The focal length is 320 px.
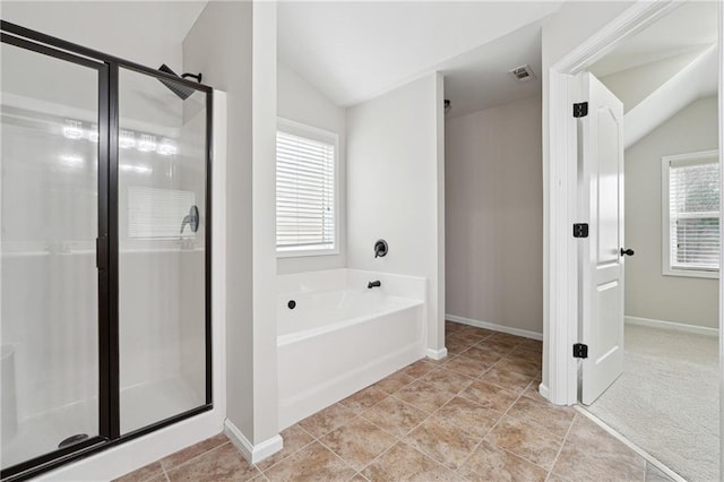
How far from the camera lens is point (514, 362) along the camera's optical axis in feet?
9.09

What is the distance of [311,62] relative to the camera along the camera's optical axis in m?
3.04

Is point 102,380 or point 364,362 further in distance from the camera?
point 364,362

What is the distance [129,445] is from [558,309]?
97.8 inches

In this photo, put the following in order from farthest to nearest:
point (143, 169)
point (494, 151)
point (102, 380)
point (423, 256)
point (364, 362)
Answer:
point (494, 151) > point (423, 256) > point (364, 362) > point (143, 169) > point (102, 380)

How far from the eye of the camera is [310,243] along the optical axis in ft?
11.2

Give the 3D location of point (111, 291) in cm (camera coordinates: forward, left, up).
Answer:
(160, 123, -25)

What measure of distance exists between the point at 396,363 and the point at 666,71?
3.37 m

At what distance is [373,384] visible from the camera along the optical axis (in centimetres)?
240

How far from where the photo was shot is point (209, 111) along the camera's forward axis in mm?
1828

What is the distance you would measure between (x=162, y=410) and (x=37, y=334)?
896 millimetres

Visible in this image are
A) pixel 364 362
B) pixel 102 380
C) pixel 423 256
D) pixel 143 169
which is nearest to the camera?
pixel 102 380

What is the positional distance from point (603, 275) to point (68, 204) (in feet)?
11.0

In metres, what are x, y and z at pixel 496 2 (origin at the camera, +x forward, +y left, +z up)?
(2.15, -0.89, 1.58)

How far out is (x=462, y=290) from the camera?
402cm

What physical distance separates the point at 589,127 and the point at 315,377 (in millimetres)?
2312

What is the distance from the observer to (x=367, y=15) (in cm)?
245

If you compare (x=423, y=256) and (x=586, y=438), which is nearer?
(x=586, y=438)

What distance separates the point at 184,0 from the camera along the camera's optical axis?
238 centimetres

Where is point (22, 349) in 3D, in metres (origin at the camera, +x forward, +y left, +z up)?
(1.82, 1.91, -0.61)

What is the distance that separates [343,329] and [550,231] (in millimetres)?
1509

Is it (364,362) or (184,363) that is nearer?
(184,363)

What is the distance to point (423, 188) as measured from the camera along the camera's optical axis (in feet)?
9.64
